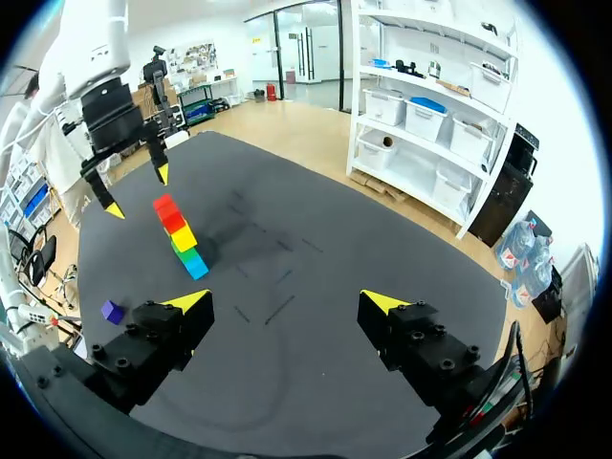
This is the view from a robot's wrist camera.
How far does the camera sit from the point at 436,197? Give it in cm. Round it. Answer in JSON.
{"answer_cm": 121}
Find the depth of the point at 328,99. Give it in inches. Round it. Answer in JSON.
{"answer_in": 124}
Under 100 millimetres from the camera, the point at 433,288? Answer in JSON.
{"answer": false}
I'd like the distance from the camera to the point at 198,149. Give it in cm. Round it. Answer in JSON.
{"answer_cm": 66}
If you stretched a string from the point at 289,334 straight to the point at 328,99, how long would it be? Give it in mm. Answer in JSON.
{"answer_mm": 3827}
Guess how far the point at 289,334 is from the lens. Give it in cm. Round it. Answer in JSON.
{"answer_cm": 24}
